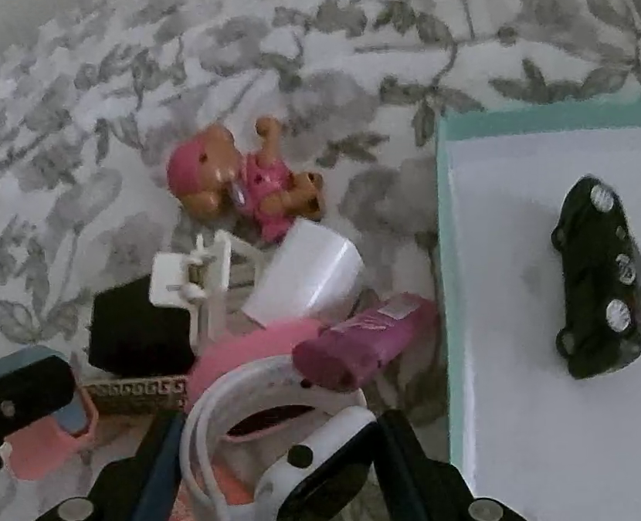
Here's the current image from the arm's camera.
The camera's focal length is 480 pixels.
### From the camera's point of view, which is nearer: the spot at pixel 424,194 or the spot at pixel 18,275?
the spot at pixel 424,194

### How much distance separates the camera from the spot at pixel 396,260?
20.4 cm

### Find the distance between the spot at pixel 557,494 and the camera.
13.9 cm

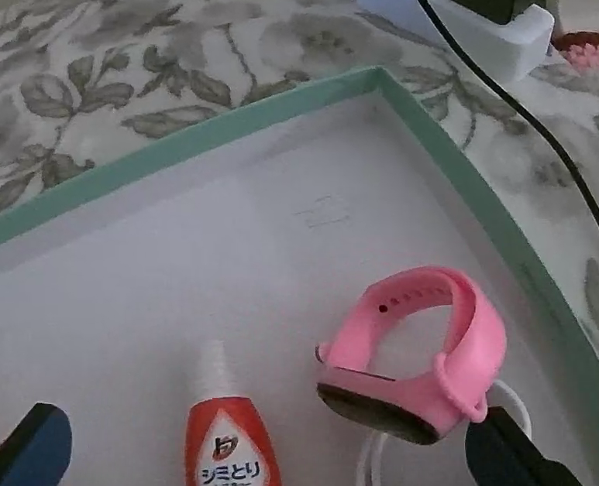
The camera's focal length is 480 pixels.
### How much distance separates the camera from the spot at pixel 209,220?
19.3 cm

### Find the distance between the spot at pixel 300,333 and the camera.
16.5 cm

